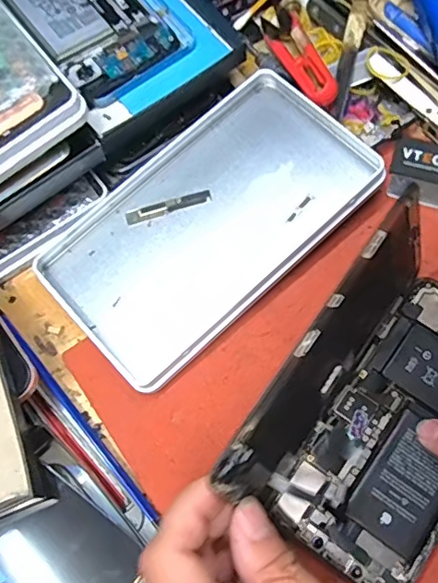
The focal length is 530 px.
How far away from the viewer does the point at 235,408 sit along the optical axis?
0.905 feet

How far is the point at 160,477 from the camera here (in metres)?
0.264

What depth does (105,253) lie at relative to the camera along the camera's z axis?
31.2 cm

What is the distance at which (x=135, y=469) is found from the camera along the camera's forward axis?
0.875 feet

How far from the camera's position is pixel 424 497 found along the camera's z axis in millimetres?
247

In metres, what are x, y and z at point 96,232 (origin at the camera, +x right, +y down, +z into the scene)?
(-0.071, -0.033, 0.317)

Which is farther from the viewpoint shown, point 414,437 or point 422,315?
point 422,315

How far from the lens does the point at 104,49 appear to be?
1.028ft

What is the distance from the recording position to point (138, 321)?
0.962 ft

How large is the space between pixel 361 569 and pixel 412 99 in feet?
0.875

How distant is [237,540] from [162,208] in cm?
18.8

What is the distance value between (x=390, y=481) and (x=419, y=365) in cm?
6.2

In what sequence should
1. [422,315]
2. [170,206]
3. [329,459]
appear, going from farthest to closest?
[170,206]
[422,315]
[329,459]

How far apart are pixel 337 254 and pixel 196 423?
12.6 centimetres

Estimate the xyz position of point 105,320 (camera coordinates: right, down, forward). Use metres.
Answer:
(-0.061, 0.016, 0.294)

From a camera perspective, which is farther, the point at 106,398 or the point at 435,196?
the point at 435,196

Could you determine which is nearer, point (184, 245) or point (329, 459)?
point (329, 459)

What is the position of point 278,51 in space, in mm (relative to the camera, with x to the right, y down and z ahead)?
(38, -154, 353)

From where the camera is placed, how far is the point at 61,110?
0.886 feet

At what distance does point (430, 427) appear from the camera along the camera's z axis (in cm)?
25.5

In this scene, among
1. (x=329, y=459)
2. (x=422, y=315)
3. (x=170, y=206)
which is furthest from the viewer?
(x=170, y=206)

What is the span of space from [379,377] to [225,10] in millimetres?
258

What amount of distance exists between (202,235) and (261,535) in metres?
0.167
